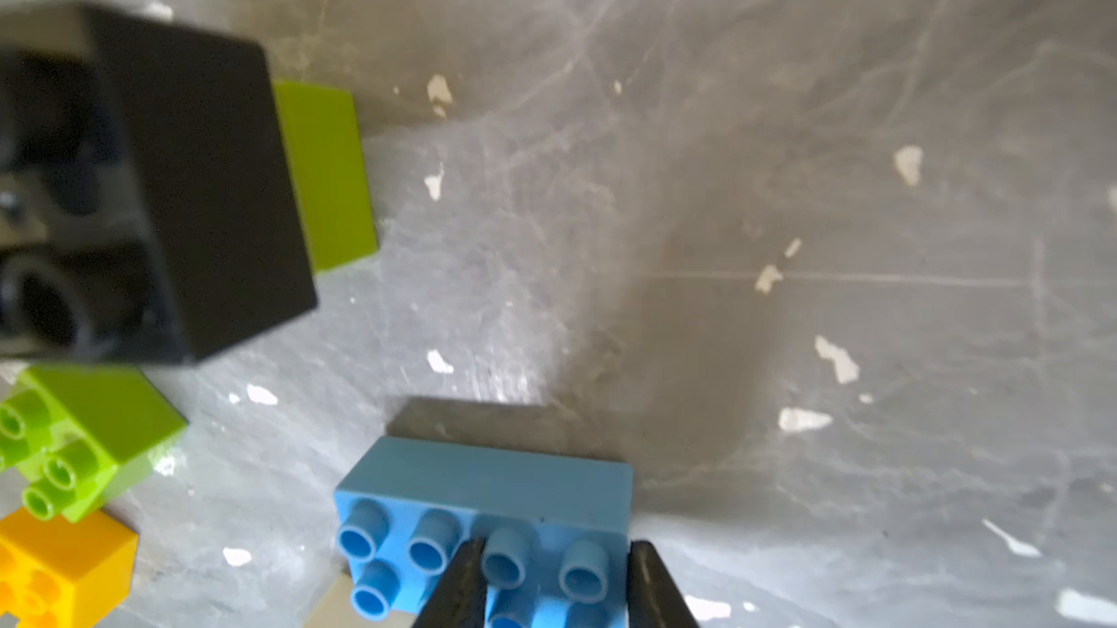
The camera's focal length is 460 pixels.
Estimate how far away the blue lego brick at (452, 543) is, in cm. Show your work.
Physical size ≈ 6.2 cm
Edges: (340, 531), (625, 563)
Size in pixels = √((625 - 340)² + (563 - 531)²) = 287 px
Depth = focal length · physical size / size in pixels = 460 · 6.2 / 287 = 9.9 cm
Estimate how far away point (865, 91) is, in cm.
7.9
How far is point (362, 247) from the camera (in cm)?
9.9
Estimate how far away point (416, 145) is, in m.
0.097
